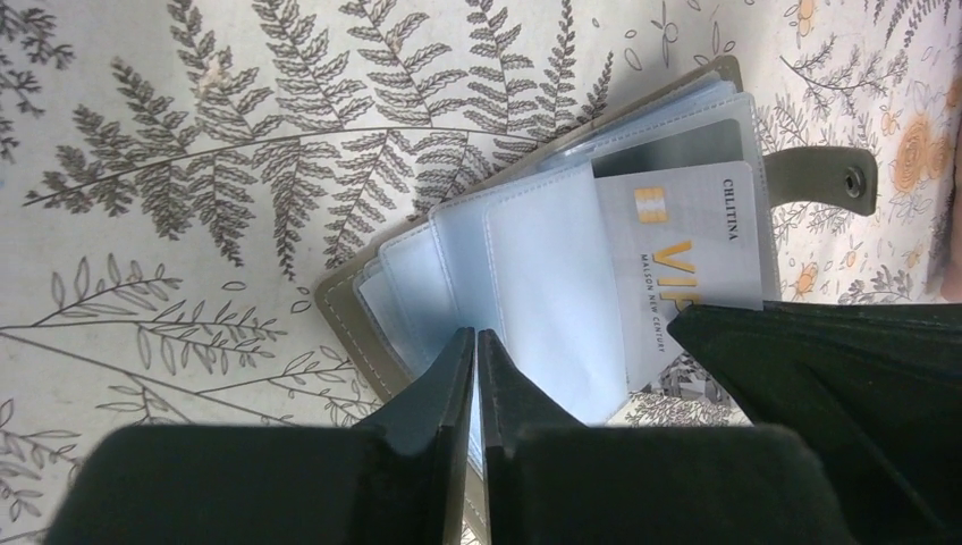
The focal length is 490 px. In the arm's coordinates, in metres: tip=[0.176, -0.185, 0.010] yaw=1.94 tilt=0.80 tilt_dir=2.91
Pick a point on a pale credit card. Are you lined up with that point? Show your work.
Pale credit card: at (680, 210)
Where the gripper would land if lowered straight down: (464, 331)
Gap right in the image ≈ 0.050 m
Gap up in the image ≈ 0.040 m
Image right, in the arm's axes = (cos(yaw), sin(yaw)) = (cos(1.94), sin(1.94)) = (-0.361, 0.933)
Image up, in the arm's axes = (-sin(yaw), cos(yaw)) = (-0.933, -0.361)
Move = gap right · image right + gap up · image up = 0.050 · (-0.361, 0.933) + 0.040 · (-0.933, -0.361) = (-0.055, 0.032) m
New position = tip + move = (0.176, -0.185) + (-0.055, 0.032) = (0.121, -0.153) m
Length of the move = √((-0.055)² + 0.032²) = 0.064 m
Lined up (within 0.02 m)? 0.064 ≥ 0.02, so no
